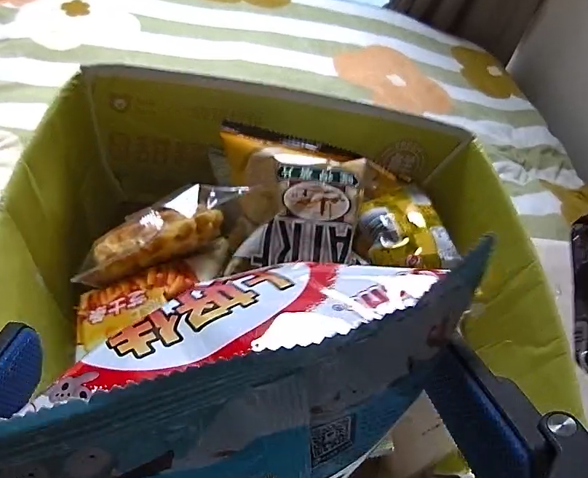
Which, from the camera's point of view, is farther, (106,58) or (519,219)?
(106,58)

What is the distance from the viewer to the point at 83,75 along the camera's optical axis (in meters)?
0.254

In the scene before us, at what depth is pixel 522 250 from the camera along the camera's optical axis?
28.4 centimetres

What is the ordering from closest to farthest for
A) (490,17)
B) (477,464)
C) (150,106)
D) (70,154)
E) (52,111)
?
(477,464) < (52,111) < (70,154) < (150,106) < (490,17)

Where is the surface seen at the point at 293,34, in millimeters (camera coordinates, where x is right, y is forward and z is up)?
(8, 969, 471)

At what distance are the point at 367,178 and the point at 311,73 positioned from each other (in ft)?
2.381

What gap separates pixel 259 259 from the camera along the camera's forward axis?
22.3cm

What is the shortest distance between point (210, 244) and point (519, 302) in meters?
0.209

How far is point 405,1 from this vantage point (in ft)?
4.179

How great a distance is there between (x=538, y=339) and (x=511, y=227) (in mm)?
82

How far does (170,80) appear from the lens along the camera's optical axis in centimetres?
27.4

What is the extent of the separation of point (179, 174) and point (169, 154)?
0.069 ft

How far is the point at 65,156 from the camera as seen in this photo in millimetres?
252

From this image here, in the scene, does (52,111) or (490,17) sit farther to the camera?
(490,17)

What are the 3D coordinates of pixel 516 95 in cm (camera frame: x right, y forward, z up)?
(63.2, 109.8, 37.8)

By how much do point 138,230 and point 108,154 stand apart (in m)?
0.114

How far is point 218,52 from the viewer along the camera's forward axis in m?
0.858

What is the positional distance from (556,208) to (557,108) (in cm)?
62.3

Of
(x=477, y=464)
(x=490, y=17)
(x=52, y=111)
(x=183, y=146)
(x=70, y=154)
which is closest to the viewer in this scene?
(x=477, y=464)

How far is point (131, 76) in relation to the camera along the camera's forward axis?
26.6cm

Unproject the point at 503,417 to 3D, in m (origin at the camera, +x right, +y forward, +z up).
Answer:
(0.042, 0.077, -0.035)

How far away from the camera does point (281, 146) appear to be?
0.247 meters

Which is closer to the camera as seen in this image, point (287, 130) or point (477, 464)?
point (477, 464)
